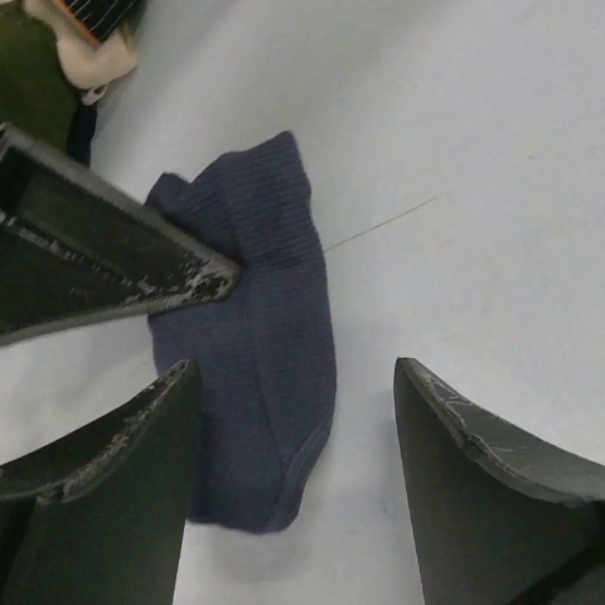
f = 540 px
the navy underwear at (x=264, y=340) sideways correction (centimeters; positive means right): -1.1
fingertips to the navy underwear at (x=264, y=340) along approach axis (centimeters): 2.2
